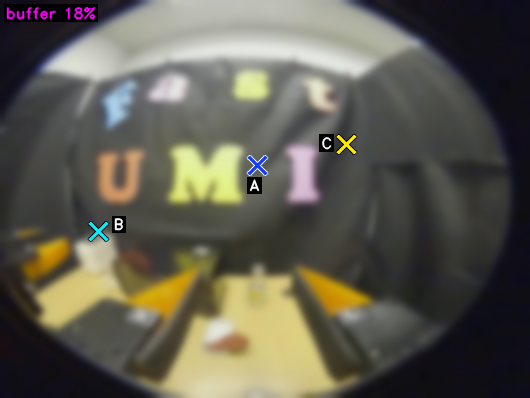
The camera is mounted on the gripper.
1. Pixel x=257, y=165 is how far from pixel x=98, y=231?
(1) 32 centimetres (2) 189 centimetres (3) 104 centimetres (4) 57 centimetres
(3)
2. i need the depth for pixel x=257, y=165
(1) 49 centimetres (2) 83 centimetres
(2)
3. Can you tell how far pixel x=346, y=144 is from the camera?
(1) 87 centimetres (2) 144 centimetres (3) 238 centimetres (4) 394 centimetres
(1)
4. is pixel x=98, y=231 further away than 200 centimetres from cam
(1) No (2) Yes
(1)
